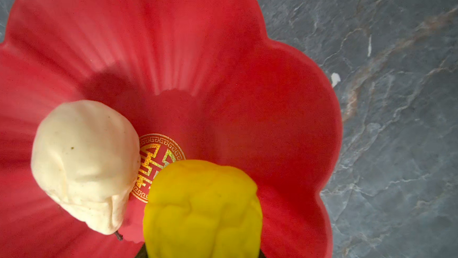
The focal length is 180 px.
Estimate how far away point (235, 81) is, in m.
0.127
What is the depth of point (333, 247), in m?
0.154
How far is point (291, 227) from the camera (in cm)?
11.8
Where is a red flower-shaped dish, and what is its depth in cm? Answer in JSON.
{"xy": [175, 56], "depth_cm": 13.4}
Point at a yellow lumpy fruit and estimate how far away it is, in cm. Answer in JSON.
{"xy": [200, 196], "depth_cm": 7.5}
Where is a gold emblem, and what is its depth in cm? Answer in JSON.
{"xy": [161, 151], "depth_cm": 15.8}
